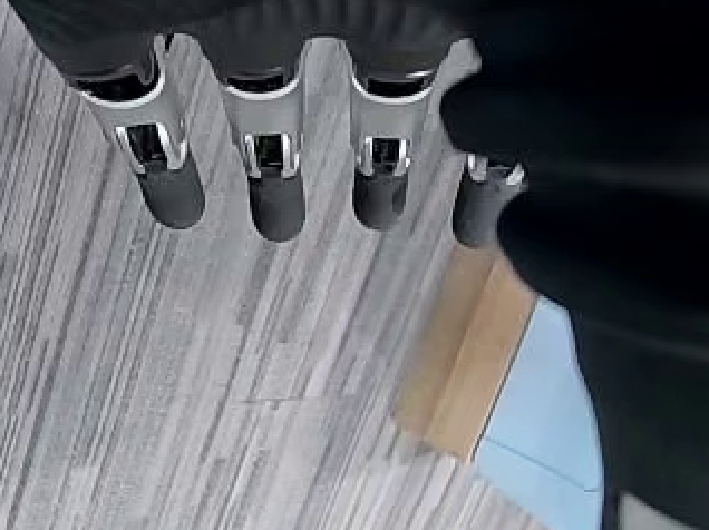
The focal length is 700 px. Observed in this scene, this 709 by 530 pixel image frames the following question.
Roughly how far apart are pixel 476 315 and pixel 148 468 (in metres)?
0.556

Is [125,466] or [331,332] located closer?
[125,466]

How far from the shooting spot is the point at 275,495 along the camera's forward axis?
3.177ft

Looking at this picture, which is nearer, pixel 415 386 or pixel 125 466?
pixel 125 466

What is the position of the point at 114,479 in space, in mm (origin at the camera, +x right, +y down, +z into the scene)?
(-269, 240, 743)

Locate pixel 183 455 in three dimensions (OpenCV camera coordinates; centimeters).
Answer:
(-20.6, 23.0, 80.8)

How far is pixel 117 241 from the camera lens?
2.141 ft

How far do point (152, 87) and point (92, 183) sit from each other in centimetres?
52.3

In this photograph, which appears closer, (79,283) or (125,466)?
(79,283)

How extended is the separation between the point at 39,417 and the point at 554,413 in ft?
2.271

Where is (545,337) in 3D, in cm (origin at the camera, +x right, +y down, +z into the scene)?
(27.7, 10.8, 102.9)

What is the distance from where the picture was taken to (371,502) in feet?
3.866

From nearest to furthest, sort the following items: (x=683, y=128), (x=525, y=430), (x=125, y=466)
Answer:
(x=683, y=128) < (x=125, y=466) < (x=525, y=430)

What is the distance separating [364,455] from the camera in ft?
3.645

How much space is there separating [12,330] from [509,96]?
0.630 metres

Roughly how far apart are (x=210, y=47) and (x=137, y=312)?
62.6 cm

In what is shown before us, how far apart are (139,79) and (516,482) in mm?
993

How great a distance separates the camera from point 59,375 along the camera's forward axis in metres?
0.652

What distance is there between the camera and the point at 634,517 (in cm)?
6.6

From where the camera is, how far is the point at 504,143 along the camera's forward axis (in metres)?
0.069

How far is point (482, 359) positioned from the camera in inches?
42.33

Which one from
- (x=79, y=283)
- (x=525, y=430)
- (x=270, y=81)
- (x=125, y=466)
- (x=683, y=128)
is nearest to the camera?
(x=683, y=128)

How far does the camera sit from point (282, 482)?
96.7cm
